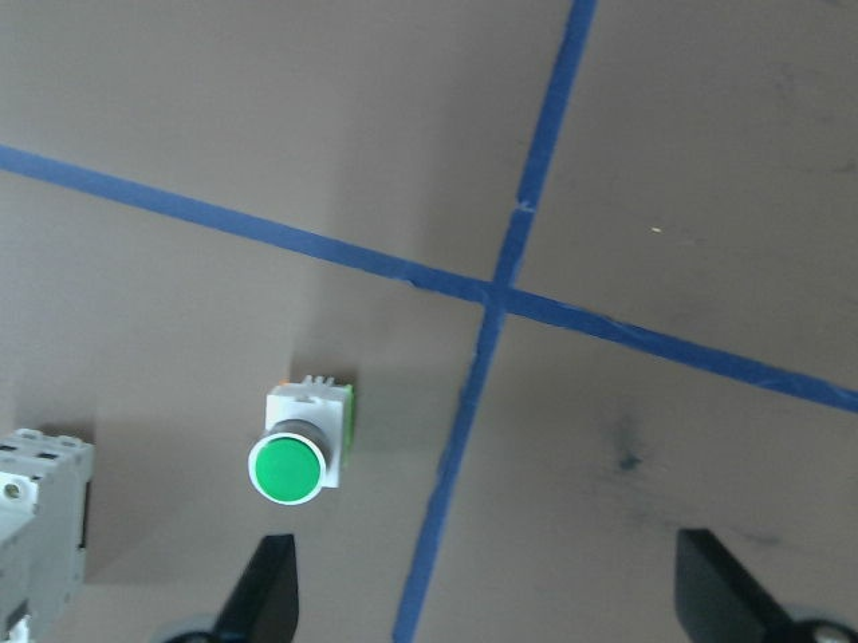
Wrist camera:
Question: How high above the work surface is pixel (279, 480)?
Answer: 61 millimetres.

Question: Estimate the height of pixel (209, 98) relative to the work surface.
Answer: 0 millimetres.

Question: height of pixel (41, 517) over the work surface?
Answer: 40 millimetres.

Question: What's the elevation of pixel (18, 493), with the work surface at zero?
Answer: 45 millimetres.

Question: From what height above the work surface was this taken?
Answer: 268 millimetres.

